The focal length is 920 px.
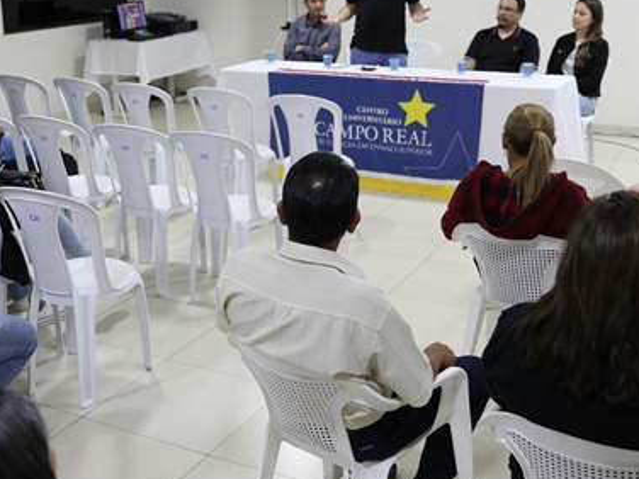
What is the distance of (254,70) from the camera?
19.8 feet

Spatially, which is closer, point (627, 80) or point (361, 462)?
point (361, 462)

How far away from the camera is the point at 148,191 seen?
4117 mm

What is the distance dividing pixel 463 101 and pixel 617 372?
12.7 ft

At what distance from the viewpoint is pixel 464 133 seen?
5529 millimetres

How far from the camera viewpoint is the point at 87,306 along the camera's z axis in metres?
3.16

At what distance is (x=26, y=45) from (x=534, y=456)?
7.16 meters

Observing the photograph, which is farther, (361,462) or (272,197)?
(272,197)

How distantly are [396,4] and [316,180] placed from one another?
15.7 ft

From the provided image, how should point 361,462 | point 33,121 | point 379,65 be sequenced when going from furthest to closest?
point 379,65 → point 33,121 → point 361,462

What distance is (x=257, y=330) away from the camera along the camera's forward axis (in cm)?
207

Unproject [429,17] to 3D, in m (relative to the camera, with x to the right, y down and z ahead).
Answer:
(0.93, -1.90, 7.95)

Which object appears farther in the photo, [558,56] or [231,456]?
[558,56]

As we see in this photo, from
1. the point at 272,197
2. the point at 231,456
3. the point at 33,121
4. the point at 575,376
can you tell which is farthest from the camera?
the point at 272,197

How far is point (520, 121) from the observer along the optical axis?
2.98m

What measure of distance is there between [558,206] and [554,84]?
2.69 m

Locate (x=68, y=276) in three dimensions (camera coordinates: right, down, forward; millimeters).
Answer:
(-878, 128, 3144)

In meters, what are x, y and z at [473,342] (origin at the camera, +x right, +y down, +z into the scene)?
(0.55, 0.37, 3.36)

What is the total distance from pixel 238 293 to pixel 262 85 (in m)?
4.08

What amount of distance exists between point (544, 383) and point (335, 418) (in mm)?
499

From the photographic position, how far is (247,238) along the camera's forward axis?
15.0ft

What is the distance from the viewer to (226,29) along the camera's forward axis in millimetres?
9063

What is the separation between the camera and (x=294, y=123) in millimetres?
4973
